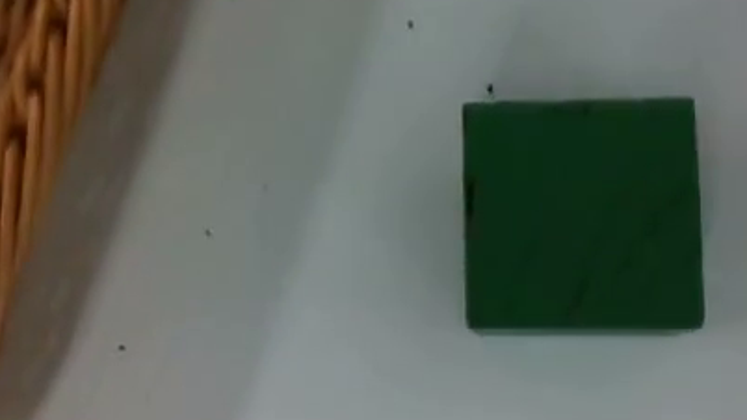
In reality, the green cube is 2 in wide.
